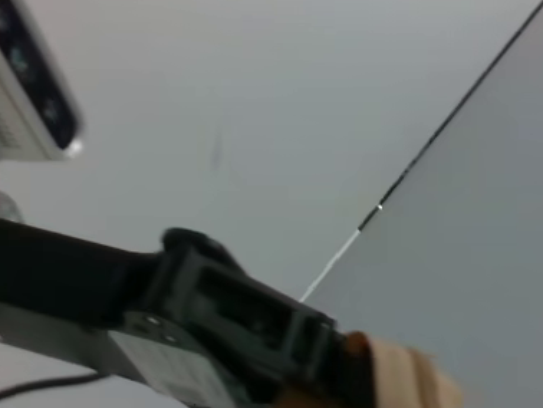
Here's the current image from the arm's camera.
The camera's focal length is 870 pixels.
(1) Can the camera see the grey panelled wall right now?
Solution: Yep.
